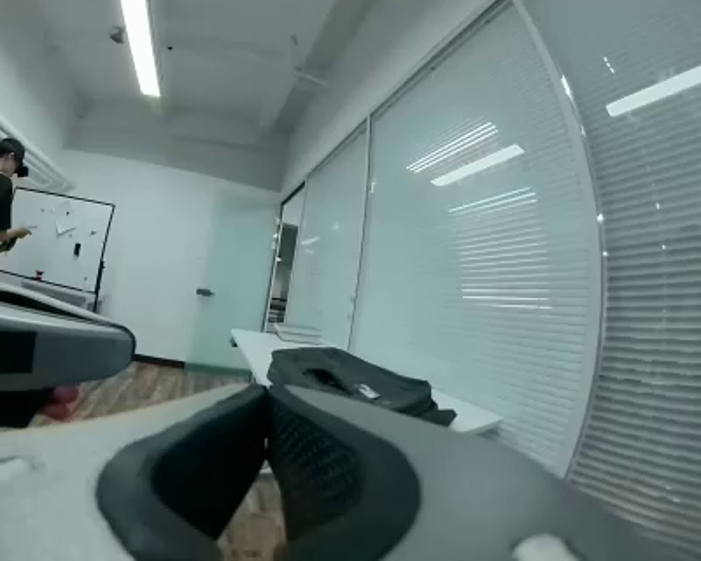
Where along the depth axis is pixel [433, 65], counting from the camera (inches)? 46.5
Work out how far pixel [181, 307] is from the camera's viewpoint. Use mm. 2780
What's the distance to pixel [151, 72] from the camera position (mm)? 1477
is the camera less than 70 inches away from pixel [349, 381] Yes
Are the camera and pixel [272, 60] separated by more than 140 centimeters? Yes
